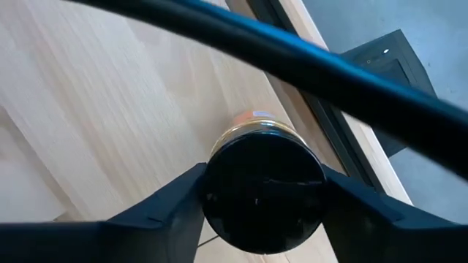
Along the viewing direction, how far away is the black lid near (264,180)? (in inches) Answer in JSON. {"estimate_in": 3.4}
